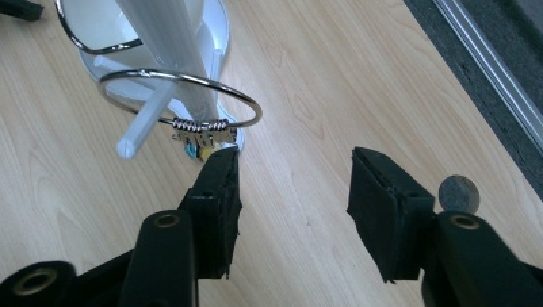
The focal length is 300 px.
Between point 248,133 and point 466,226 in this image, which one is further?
point 248,133

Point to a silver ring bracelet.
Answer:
[180,96]

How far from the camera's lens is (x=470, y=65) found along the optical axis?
1.063 meters

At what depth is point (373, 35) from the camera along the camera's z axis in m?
0.363

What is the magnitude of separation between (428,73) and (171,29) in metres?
0.349

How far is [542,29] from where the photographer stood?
1.117 meters

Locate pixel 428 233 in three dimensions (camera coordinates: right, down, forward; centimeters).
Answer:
(3.8, 1.9, 7.1)

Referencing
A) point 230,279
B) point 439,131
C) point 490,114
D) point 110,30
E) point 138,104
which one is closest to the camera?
point 110,30

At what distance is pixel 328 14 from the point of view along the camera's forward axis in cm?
36.3

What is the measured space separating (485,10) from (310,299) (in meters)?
1.321

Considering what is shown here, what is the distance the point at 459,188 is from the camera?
1.120 feet

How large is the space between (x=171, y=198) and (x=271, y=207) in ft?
0.347

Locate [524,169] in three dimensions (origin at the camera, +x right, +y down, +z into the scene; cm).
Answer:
(86.8, 5.5, 100.6)

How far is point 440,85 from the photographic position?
0.360 m

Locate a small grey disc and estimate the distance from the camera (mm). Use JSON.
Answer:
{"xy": [458, 192], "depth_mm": 340}

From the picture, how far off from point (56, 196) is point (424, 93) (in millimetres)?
426

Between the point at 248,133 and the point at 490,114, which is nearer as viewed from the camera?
the point at 248,133

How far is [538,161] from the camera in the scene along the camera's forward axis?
1.014 meters

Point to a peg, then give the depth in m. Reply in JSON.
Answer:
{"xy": [146, 125], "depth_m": 0.109}

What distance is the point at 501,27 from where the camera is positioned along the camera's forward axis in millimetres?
1104
